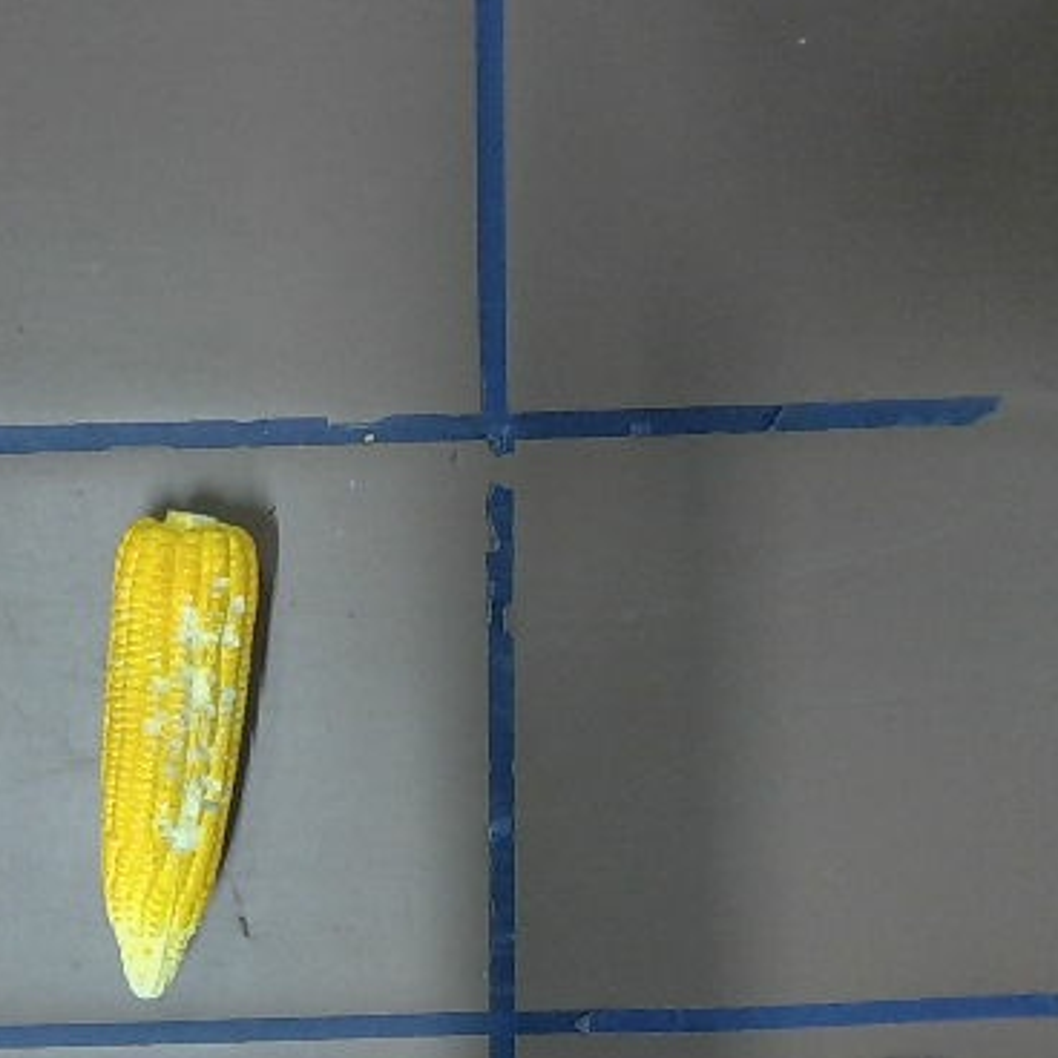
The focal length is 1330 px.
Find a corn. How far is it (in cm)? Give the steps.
Position in the image: (182, 625)
Opposite edges: (151, 997), (191, 515)
Span in pixels = √((191 - 151)² + (997 - 515)²) = 484 px
Real span ≈ 18.4 cm
Distance = focal length · real span / span in pixels = 1330 · 18.4 / 484 = 50.6 cm
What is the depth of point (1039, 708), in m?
0.516
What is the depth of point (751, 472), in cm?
49.8
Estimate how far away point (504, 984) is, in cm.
53.7
